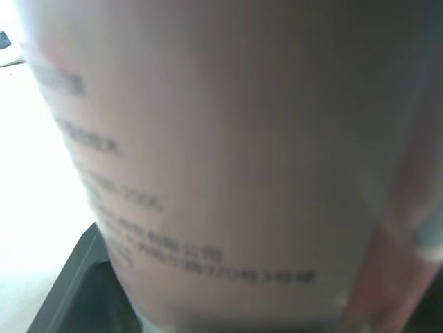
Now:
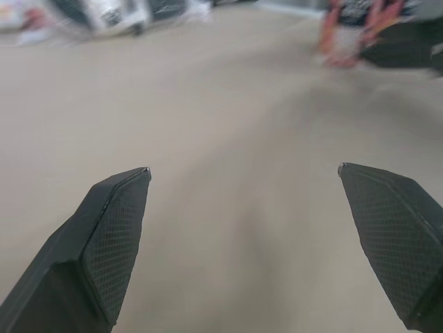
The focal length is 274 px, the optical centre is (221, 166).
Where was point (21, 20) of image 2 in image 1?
out of view
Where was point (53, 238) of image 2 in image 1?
on the gripper
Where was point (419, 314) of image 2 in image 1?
on the gripper
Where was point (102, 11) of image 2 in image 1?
out of view
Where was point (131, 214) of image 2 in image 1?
on the gripper
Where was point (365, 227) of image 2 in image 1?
on the gripper
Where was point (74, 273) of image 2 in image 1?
on the gripper
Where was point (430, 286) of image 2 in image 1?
on the gripper
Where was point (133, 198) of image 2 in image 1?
on the gripper
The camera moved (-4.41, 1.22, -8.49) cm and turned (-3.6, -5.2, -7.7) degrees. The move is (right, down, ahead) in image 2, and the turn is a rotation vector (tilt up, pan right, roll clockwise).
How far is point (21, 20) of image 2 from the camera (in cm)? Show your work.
In image 1: out of view, so can't triangulate
Estimated depth: about 46.3 cm
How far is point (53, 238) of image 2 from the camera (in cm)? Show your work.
In image 1: it moves with the camera, so can't triangulate
Estimated depth: about 6.0 cm
